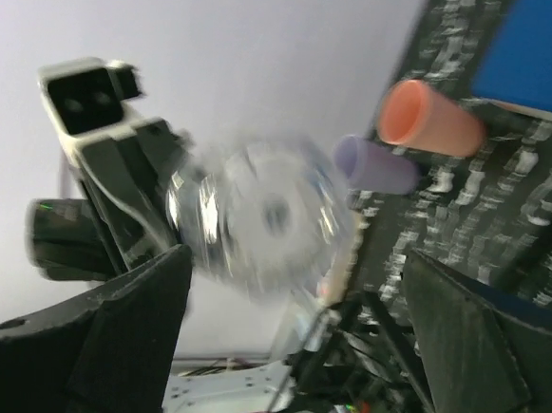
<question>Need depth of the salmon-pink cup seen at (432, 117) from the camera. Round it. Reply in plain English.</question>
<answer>Measured from the camera, the salmon-pink cup seen at (432, 117) is 18 in away.</answer>
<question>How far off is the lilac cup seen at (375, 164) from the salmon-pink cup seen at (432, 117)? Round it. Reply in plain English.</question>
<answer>Measured in 3D, the distance from the salmon-pink cup seen at (432, 117) to the lilac cup seen at (375, 164) is 5 in.</answer>
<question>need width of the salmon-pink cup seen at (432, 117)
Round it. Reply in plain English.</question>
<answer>To grasp the salmon-pink cup seen at (432, 117), the gripper must open about 3 in.</answer>
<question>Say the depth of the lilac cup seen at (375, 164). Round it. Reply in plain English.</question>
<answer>The lilac cup seen at (375, 164) sits 22 in from the camera.</answer>
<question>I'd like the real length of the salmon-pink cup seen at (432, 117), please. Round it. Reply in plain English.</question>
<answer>The physical length of the salmon-pink cup seen at (432, 117) comes to roughly 6 in.</answer>
